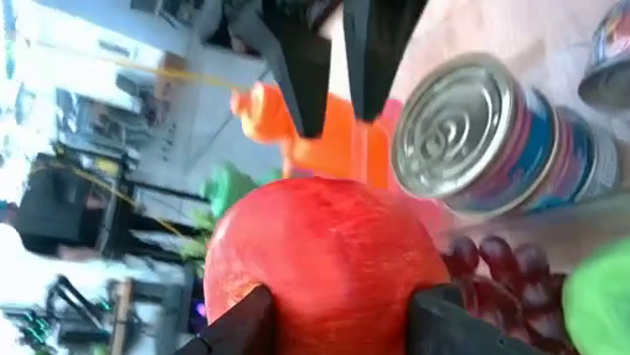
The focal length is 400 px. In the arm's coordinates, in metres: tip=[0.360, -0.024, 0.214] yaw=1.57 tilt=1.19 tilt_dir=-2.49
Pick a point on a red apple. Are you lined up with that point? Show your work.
Red apple: at (319, 298)
Going straight down, the gripper lands at: (334, 297)
Error right in the picture ≈ 0.008 m (measured parallel to the ground, though from here the point appears left of the landing spot)
Error up in the picture ≈ -0.004 m
Picture right, in the arm's axes = (cos(yaw), sin(yaw)) = (cos(1.57), sin(1.57)) = (0.001, 1.000)
Picture up, in the arm's axes = (-sin(yaw), cos(yaw)) = (-1.000, 0.001)
Move = error right × picture right + error up × picture up = 0.008 × (0.001, 1.000) + (-0.004) × (-1.000, 0.001) = (0.004, 0.008) m
Target = tip + move = (0.360, -0.024) + (0.004, 0.008) = (0.364, -0.016) m
Length of the move = √(0.004² + 0.008²) = 0.009 m
Lined up (within 0.02 m)? 0.009 < 0.02, so yes
